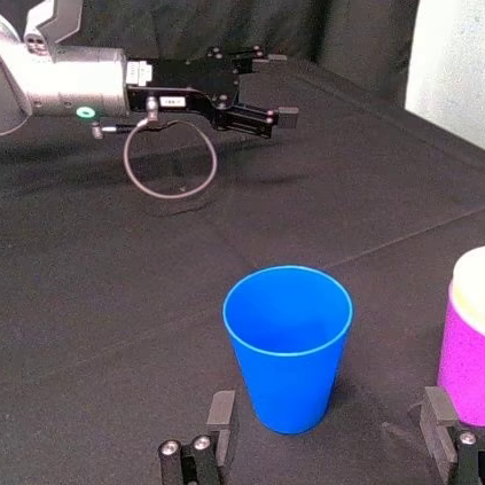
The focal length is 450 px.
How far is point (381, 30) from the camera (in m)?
0.828
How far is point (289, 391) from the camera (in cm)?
22.1
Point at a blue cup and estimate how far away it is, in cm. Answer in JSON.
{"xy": [288, 314], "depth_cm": 26.4}
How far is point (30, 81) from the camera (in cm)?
35.8
